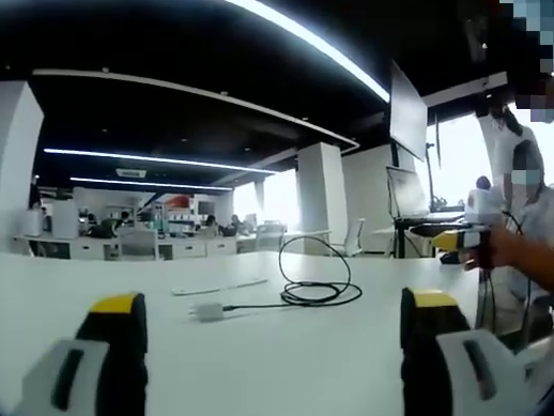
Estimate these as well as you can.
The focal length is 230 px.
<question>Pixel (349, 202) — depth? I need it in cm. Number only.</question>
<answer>667.7</answer>
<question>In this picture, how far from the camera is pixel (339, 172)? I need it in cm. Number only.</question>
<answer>556.9</answer>
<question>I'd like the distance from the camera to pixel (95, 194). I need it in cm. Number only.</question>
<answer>547.8</answer>
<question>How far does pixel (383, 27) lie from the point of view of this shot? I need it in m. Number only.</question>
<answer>1.885</answer>
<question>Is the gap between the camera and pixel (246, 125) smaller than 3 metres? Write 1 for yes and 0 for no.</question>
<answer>0</answer>
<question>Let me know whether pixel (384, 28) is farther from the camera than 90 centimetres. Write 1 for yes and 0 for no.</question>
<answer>1</answer>
